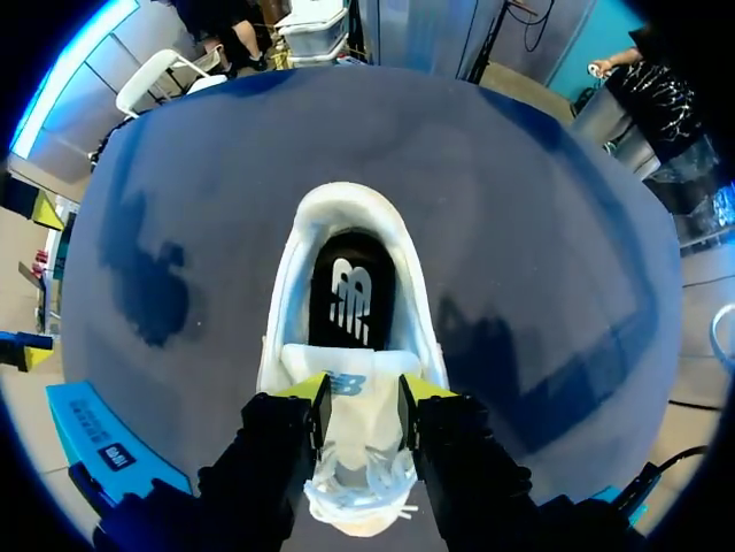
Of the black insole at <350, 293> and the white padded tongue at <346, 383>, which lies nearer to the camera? white padded tongue
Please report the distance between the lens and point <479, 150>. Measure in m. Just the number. 0.229
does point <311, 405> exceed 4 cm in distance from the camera Yep
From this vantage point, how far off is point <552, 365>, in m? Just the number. 0.193
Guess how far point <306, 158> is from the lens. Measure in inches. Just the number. 9.3
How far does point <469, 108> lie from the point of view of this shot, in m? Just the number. 0.239
